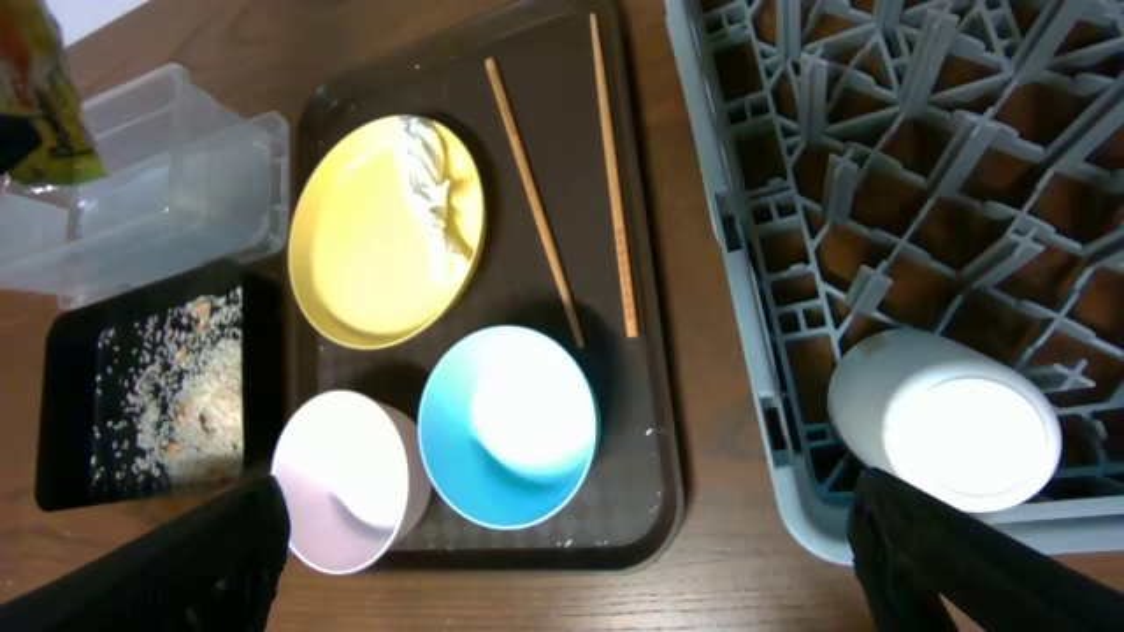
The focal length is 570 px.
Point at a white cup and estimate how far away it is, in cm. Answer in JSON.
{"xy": [942, 418], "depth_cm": 20.7}
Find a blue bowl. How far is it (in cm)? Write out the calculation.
Pixel: (510, 423)
Endpoints: (440, 494), (573, 361)
Span in pixels = √((573 − 440)² + (494 − 361)²) = 188 px
Real span ≈ 11.5 cm
Depth = focal length × real span / span in pixels = 570 × 11.5 / 188 = 34.9 cm
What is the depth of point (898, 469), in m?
0.21
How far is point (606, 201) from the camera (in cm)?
38.5
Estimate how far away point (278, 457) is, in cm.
41.0
